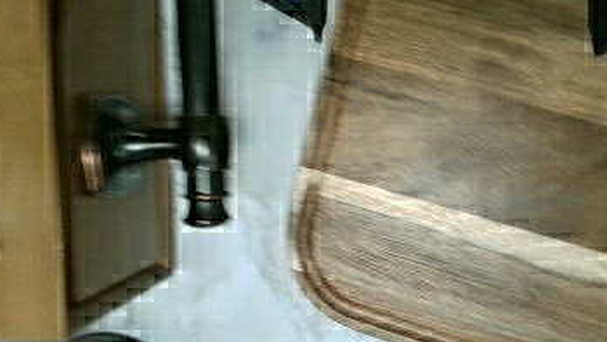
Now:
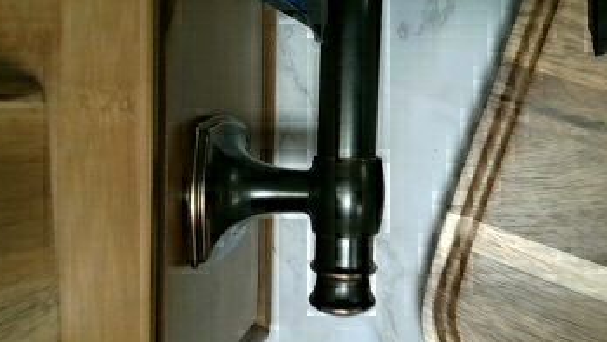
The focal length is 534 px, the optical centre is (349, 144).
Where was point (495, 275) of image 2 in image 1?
[337, 211]
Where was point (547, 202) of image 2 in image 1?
[369, 154]
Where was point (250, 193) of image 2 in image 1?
[133, 146]
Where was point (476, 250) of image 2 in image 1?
[322, 194]
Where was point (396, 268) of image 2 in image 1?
[271, 216]
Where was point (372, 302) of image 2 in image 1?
[229, 217]
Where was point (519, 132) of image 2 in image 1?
[346, 105]
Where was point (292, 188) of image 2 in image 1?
[164, 141]
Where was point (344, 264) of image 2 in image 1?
[206, 191]
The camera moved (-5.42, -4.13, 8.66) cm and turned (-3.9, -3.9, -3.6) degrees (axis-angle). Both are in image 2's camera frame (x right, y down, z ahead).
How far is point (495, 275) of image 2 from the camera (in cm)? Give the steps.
Match in image 1: (337, 211)
Lens distortion: small
Corrected for the turn = (337, 211) rotated by (3.9, 3.9, 3.6) degrees = (370, 175)
Shift in x = 370 − 495 = -125 px
Pixels from centre = 370 − 349 = 21 px
Depth = (focal length × move right − pixels from centre × move ahead) ÷ shift = (534 × (-5.42) − 21 × 8.66) ÷ (-125) = (-2894.28 − 181.86) ÷ (-125) = -3076.14 ÷ (-125) = 24.6 cm
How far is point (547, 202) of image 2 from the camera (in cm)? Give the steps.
Match in image 1: (369, 154)
Lens distortion: small
Corrected for the turn = (369, 154) rotated by (3.9, 3.9, 3.6) degrees = (406, 120)
Shift in x = 406 − 547 = -141 px
Pixels from centre = 406 − 349 = 57 px
Depth = (focal length × move right − pixels from centre × move ahead) ÷ shift = (534 × (-5.42) − 57 × 8.66) ÷ (-141) = (-2894.28 − 493.62) ÷ (-141) = -3387.9 ÷ (-141) = 24.0 cm
